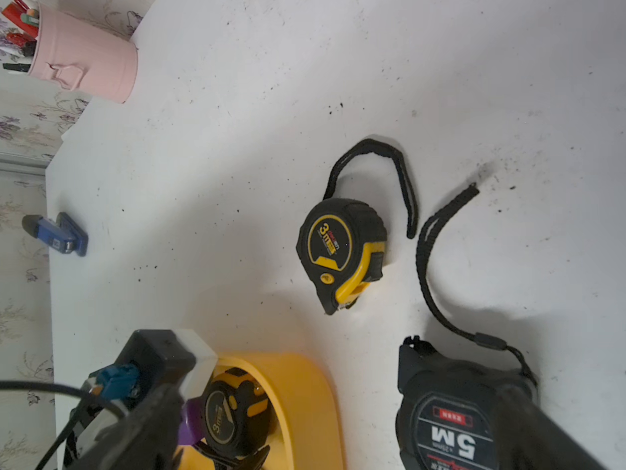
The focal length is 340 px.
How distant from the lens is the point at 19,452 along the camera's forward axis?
2.183ft

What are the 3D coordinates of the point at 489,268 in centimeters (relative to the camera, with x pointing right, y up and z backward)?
(10.6, -1.8, -19.6)

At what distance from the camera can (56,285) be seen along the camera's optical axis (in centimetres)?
70.1

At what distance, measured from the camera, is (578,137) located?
0.168 meters

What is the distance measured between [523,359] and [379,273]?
0.299 feet

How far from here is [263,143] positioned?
0.324 meters

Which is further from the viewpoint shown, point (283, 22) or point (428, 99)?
point (283, 22)

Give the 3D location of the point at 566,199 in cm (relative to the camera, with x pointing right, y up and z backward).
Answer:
(13.6, 1.8, -17.2)

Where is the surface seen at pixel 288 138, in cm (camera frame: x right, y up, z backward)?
(-2.2, 8.3, -30.4)

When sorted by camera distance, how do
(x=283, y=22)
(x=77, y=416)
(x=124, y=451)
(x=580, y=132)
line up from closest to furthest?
(x=124, y=451), (x=580, y=132), (x=77, y=416), (x=283, y=22)

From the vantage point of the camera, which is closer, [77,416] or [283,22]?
[77,416]

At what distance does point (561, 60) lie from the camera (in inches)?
6.81

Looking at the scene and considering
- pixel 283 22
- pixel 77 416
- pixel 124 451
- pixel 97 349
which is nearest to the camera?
pixel 124 451

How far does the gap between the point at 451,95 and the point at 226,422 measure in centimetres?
27.2

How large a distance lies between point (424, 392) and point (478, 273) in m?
0.073

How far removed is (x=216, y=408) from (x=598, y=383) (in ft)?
0.813

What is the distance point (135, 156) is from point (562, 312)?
1.737 ft

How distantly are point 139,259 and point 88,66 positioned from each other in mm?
256

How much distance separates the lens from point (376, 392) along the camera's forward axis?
9.58 inches

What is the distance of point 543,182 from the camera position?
0.585ft

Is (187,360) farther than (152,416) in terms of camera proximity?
Yes

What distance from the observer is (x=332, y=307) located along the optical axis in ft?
0.752

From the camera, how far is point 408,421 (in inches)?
7.29
